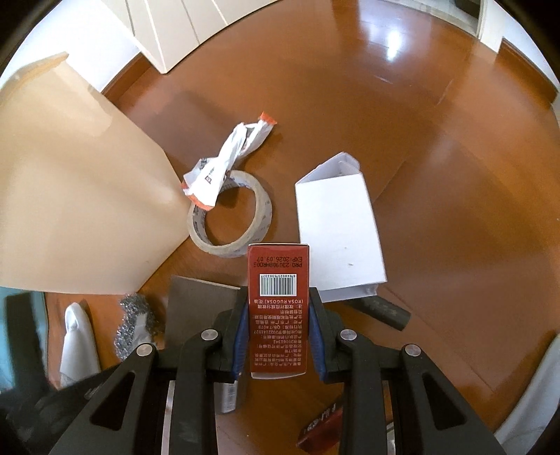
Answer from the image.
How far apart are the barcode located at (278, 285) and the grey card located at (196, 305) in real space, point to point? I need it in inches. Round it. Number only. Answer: 5
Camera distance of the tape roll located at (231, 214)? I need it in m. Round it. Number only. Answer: 0.24
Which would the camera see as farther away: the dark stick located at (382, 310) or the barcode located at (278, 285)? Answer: dark stick
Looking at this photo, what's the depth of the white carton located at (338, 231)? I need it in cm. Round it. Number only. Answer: 15
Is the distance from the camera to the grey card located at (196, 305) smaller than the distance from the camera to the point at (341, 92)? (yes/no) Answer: Yes
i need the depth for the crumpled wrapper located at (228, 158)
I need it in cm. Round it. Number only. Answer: 23
